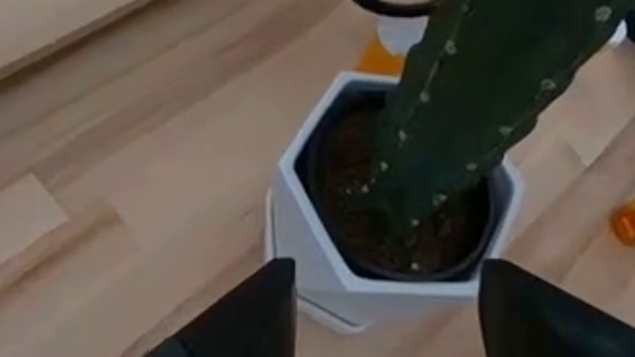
Which is nearer to the camera, would you say: pixel 80,228 or pixel 554,298?
Answer:
Pixel 80,228 and pixel 554,298 differ in depth, and the closer of them is pixel 554,298.
What depth would a depth sensor at the camera report for pixel 105,62? A rough figure will do.
Answer:
The depth at pixel 105,62 is 19 inches.
Of pixel 601,161 and pixel 468,0, which one is farther from the camera?
Answer:
Ranking pixel 468,0 and pixel 601,161 by depth, the farther comes out as pixel 601,161.
Estimate the camera's range to pixel 466,307. A rough figure will do.
Answer:
Measured from the camera, pixel 466,307 is 19 inches away.
What depth would a depth sensor at the camera report for pixel 616,151? A rough figure will do.
Answer:
Seen from the camera, pixel 616,151 lies at a depth of 23 inches.
